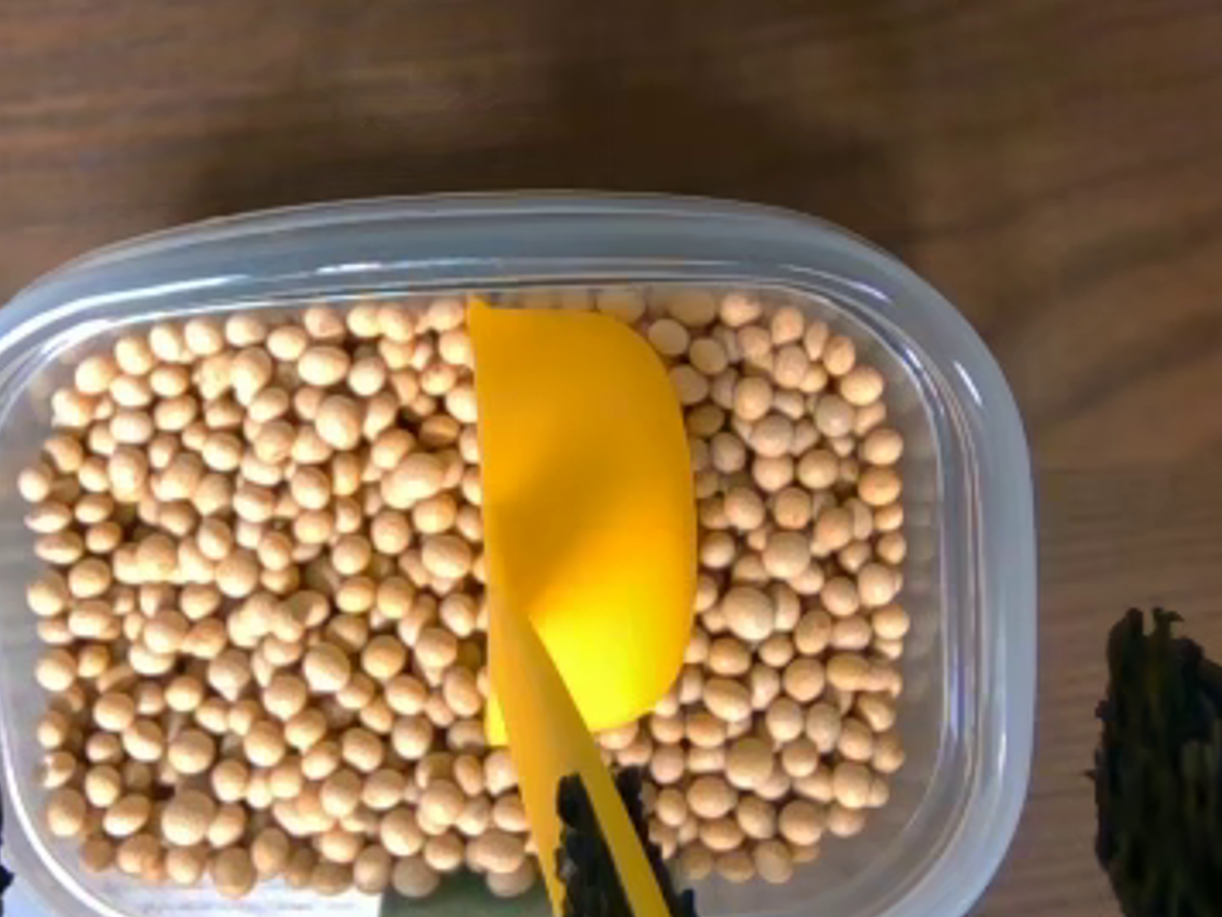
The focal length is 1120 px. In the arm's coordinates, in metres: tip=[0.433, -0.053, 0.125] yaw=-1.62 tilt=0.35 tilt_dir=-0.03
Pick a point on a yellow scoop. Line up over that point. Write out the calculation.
Yellow scoop: at (581, 431)
Where the gripper would land: (511, 625)
Offset right in the picture ≈ 0.009 m
Offset up in the picture ≈ 0.022 m
Picture right, in the arm's axes = (cos(yaw), sin(yaw)) = (cos(-1.62), sin(-1.62)) = (-0.049, -0.999)
Picture up, in the arm's axes = (-sin(yaw), cos(yaw)) = (0.999, -0.049)
Move = offset right × picture right + offset up × picture up = 0.009 × (-0.049, -0.999) + 0.022 × (0.999, -0.049) = (0.022, -0.010) m
Target = tip + move = (0.433, -0.053) + (0.022, -0.010) = (0.455, -0.063) m
Length of the move = √(0.022² + (-0.010)²) = 0.024 m
Lined up before the move (within 0.02 m)? 0.024 ≥ 0.02, so no
